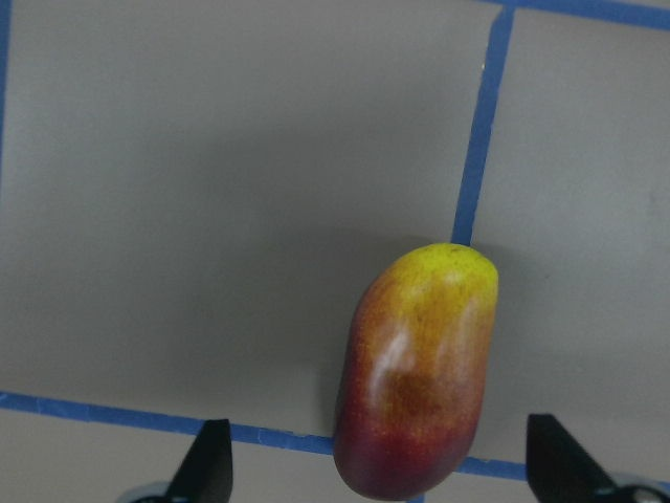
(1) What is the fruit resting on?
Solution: The grey surface, across blue lines
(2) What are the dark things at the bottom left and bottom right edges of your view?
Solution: Your gripper's fingers
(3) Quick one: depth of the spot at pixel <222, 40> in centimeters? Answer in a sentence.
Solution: In this image, the depth of the spot at pixel <222, 40> is roughly 23.0 centimetres.
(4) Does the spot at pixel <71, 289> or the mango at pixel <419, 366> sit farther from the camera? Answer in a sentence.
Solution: Of the spot at pixel <71, 289> and the mango at pixel <419, 366>, the camera is farther from the spot at pixel <71, 289>.
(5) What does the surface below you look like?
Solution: Grey with blue lines
